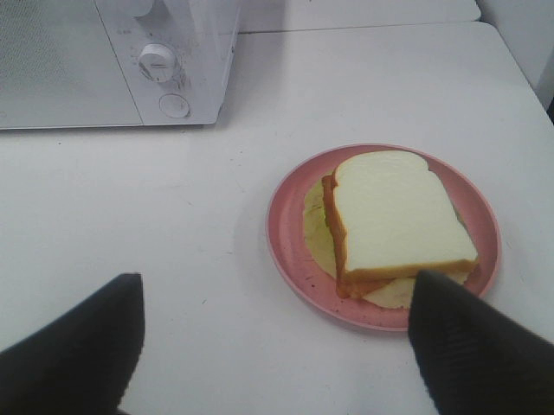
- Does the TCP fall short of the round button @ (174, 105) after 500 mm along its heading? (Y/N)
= N
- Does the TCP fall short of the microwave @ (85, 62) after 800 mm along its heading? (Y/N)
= N
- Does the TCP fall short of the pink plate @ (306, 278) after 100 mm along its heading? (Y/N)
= Y
